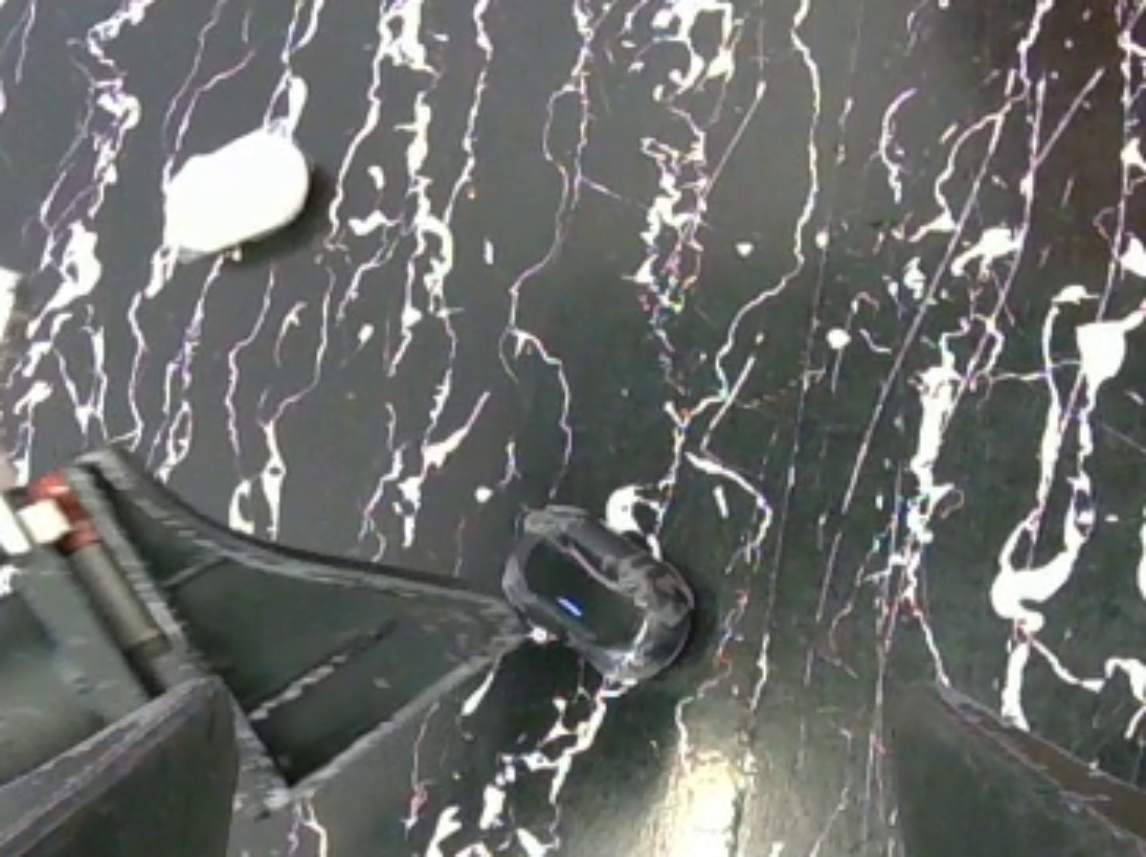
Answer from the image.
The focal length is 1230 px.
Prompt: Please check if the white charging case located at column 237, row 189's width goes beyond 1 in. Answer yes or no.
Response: Yes

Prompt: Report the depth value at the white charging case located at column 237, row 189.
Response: Roughly 0.51 m from the viewpoint.

